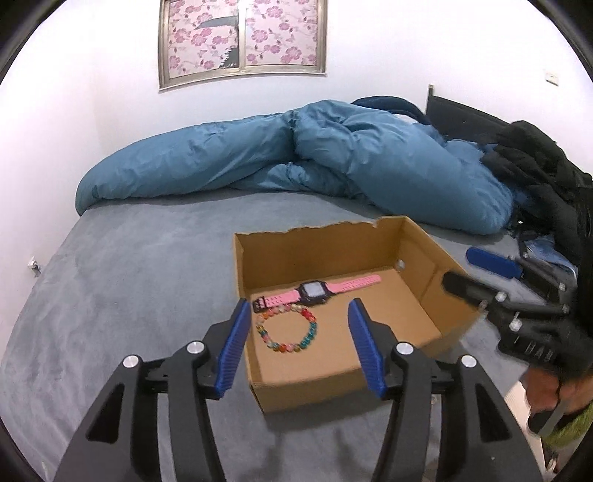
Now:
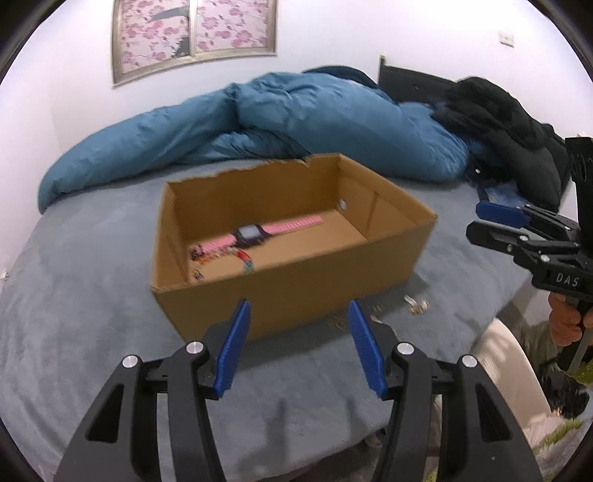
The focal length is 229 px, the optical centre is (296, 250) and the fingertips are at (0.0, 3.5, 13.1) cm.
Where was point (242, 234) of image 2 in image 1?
[307, 292]
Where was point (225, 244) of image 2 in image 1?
[290, 301]
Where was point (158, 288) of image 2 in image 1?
[253, 382]
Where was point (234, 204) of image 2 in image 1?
[301, 260]
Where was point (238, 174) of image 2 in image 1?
[308, 231]
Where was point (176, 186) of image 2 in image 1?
[244, 238]
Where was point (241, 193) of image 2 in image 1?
[310, 250]
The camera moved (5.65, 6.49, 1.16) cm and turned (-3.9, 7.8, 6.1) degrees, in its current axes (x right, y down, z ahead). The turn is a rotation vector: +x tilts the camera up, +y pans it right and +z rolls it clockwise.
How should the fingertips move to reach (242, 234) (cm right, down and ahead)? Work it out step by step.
Same point in image 1: (307, 292)
Lens distortion: small
With the camera's turn undone = (307, 292) rotated by (3.9, -7.8, -6.1) degrees = (279, 276)
Disparity in y = 276 - 234 = 42 px
Pixels from centre = 276 - 250 = 26 px
Depth = (focal length * move down - pixels from centre * move ahead) / disparity = (229 * 6.49 - 26 * 1.16) / 42 = (1486.21 - 30.16) / 42 = 1456.05 / 42 = 34.7 cm
Right of the camera ≈ -8.4 cm
Down from the camera ≈ -2.4 cm
From the fingertips = (right, down, depth) - fingertips = (-8.4, -2.4, 34.7) - (0.0, 3.5, 13.1) = (-8.4, -5.9, 21.6) cm
Between the fingers? no
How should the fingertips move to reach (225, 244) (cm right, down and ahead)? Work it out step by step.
Same point in image 1: (290, 301)
Lens distortion: small
With the camera's turn undone = (290, 301) rotated by (3.9, -7.8, -6.1) degrees = (263, 287)
Disparity in y = 287 - 244 = 43 px
Pixels from centre = 287 - 250 = 37 px
Depth = (focal length * move down - pixels from centre * move ahead) / disparity = (229 * 6.49 - 37 * 1.16) / 43 = (1486.21 - 42.92) / 43 = 1443.29 / 43 = 33.6 cm
Right of the camera ≈ -10.8 cm
Down from the camera ≈ -0.9 cm
From the fingertips = (right, down, depth) - fingertips = (-10.8, -0.9, 33.6) - (0.0, 3.5, 13.1) = (-10.8, -4.4, 20.5) cm
Between the fingers? no
